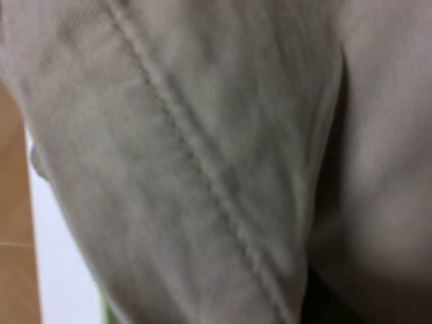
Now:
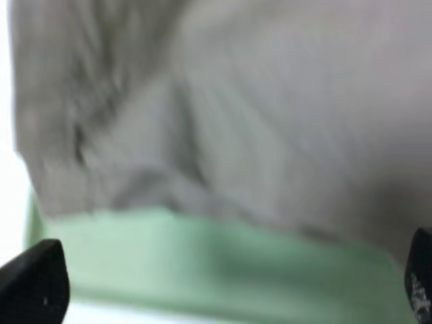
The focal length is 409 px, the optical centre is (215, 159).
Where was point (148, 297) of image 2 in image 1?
out of view
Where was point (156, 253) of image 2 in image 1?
out of view
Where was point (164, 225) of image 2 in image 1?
out of view
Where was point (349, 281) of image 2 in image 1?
out of view
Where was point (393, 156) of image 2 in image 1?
out of view
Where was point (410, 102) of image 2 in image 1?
out of view
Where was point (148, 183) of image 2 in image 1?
out of view
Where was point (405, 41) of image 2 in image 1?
out of view
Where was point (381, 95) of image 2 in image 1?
out of view
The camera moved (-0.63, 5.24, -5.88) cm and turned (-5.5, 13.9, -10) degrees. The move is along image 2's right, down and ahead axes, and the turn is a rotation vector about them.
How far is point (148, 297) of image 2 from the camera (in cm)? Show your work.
In image 1: out of view, so can't triangulate
Depth ~ 25.4 cm
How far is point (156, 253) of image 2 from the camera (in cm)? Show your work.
In image 1: out of view, so can't triangulate
Depth ~ 24.9 cm
